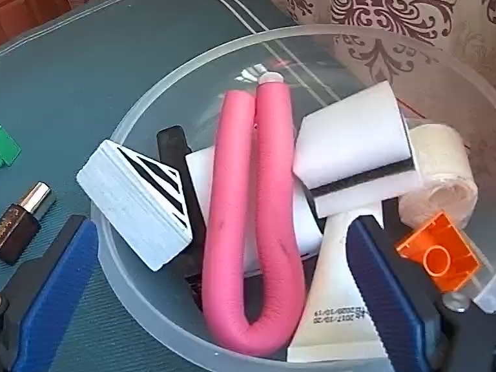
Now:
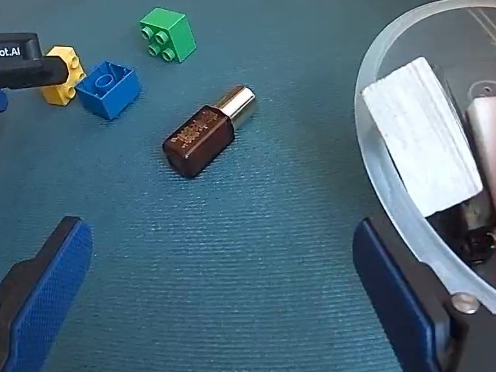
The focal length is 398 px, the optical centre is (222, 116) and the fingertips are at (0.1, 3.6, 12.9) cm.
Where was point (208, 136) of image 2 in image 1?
[13, 229]
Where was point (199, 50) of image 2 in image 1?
[25, 151]
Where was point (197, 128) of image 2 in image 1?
[5, 225]
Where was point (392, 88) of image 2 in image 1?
[93, 170]
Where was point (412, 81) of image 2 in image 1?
[104, 162]
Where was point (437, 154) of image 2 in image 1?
[143, 217]
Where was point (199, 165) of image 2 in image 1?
[14, 253]
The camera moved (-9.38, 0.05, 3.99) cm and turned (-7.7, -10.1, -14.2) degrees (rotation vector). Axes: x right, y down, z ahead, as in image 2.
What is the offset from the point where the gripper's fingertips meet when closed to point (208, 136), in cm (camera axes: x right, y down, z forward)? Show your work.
Same point in image 1: (13, 229)
Lens distortion: too large to triangulate
Depth ≈ 20.6 cm
Right of the camera = (x - centre x) * depth / focal length = (208 - 222) * 20.6 / 398 = -0.7 cm
Down from the camera = (y - centre y) * depth / focal length = (136 - 116) * 20.6 / 398 = 1.0 cm
Offset = (right, down, depth) - fingertips = (-0.7, 1.0, 20.6) - (0.1, 3.6, 12.9) = (-0.8, -2.6, 7.7) cm
Between the fingers? no
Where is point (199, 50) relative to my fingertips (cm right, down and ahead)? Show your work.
Same point in image 1: (25, 151)
Lens distortion: too large to triangulate
Depth ≈ 29.8 cm
Right of the camera = (x - centre x) * depth / focal length = (199 - 222) * 29.8 / 398 = -1.7 cm
Down from the camera = (y - centre y) * depth / focal length = (50 - 116) * 29.8 / 398 = -4.9 cm
Offset = (right, down, depth) - fingertips = (-1.7, -4.9, 29.8) - (0.1, 3.6, 12.9) = (-1.8, -8.5, 16.9) cm
Between the fingers? no
